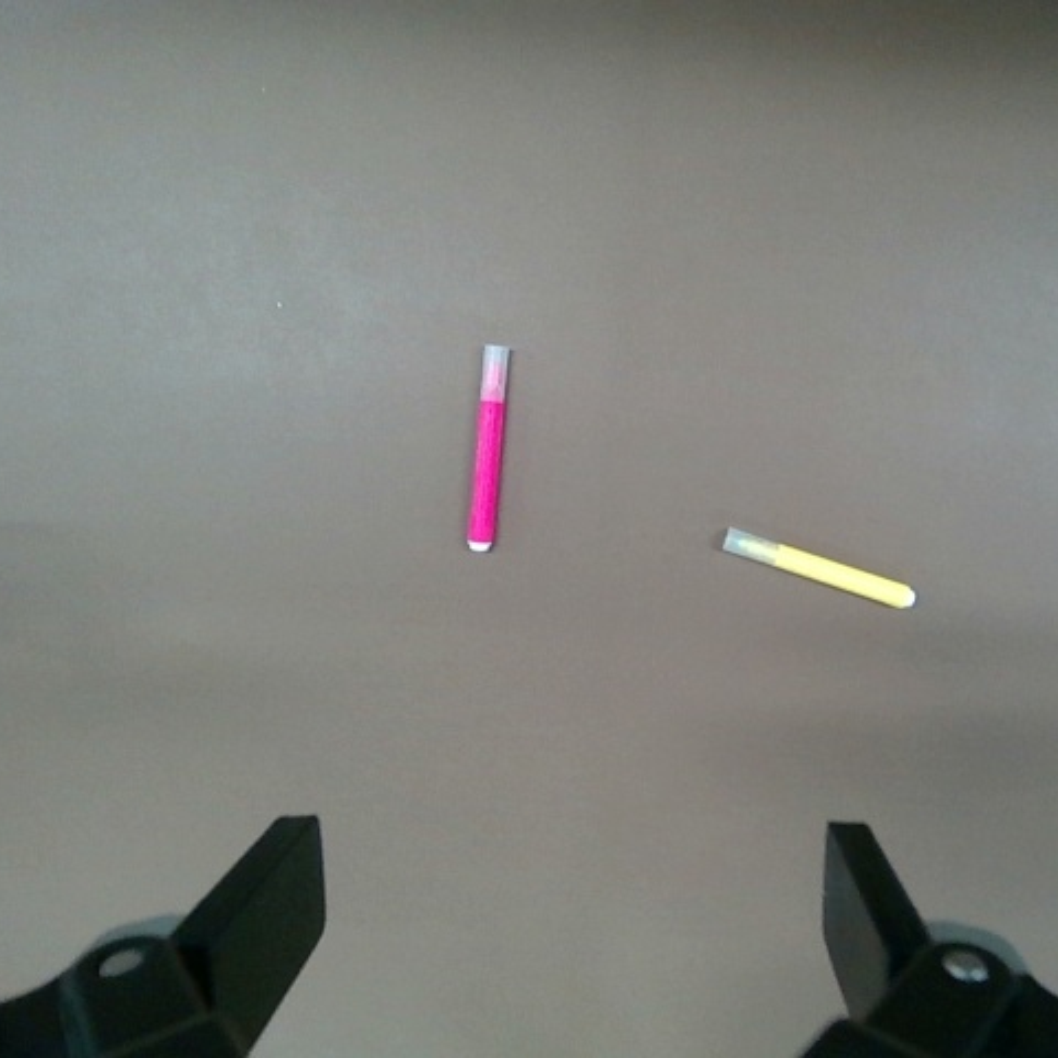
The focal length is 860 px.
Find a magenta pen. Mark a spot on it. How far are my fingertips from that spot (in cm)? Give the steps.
Where the fingertips would meet: pixel (584, 842), depth ~ 16.4 cm
Magenta pen: pixel (494, 353), depth ~ 54.6 cm
Forward = object depth - fingertip depth = 54.6 - 16.4 = 38.2 cm
Right of the fingertips ~ -8.2 cm
Down from the fingertips ~ -17.4 cm
Total distance = sqrt(forward**2 + right**2 + down**2) = sqrt(38.2**2 + (-8.2)**2 + (-17.4)**2) = 42.8 cm
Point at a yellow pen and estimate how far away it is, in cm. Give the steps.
Location: (746, 545)
Edge pixels: (727, 538), (913, 600)
Apparent size = sqrt((913 - 727)**2 + (600 - 538)**2) = 196 px
Real size ~ 13.2 cm
Depth = focal length * real size / apparent size = 860 * 13.2 / 196 = 57.9 cm
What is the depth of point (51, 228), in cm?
54.0
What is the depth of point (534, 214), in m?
0.543
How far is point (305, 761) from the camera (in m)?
0.584
